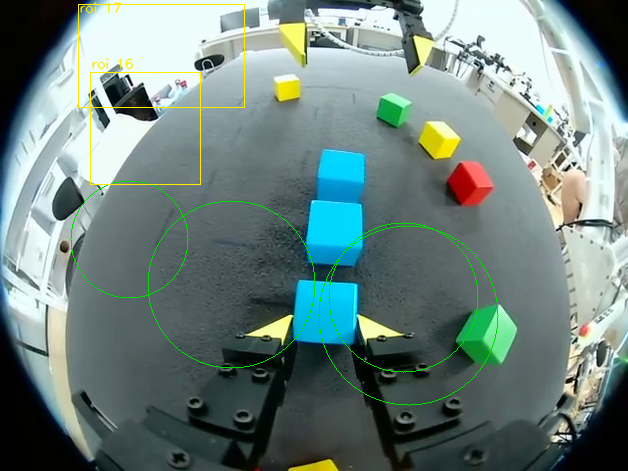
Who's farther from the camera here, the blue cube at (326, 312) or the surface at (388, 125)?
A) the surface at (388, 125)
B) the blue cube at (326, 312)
A) the surface at (388, 125)
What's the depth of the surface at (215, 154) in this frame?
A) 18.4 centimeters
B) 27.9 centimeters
A) 18.4 centimeters
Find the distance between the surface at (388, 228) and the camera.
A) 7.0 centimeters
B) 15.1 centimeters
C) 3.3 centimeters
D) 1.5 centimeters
B) 15.1 centimeters
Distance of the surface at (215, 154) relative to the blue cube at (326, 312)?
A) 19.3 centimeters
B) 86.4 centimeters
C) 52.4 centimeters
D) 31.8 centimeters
A) 19.3 centimeters
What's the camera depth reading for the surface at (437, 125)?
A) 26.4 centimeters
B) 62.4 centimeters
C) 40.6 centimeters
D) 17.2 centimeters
D) 17.2 centimeters
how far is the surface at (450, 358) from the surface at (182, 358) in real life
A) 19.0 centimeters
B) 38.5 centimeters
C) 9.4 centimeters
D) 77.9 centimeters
A) 19.0 centimeters
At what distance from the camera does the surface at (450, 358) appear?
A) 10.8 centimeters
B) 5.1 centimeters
A) 10.8 centimeters
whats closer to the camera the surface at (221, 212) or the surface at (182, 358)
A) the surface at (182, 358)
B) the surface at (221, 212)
A) the surface at (182, 358)
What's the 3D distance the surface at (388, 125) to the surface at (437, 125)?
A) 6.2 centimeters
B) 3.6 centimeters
A) 6.2 centimeters
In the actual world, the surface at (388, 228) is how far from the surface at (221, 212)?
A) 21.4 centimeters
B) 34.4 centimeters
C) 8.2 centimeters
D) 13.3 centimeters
D) 13.3 centimeters
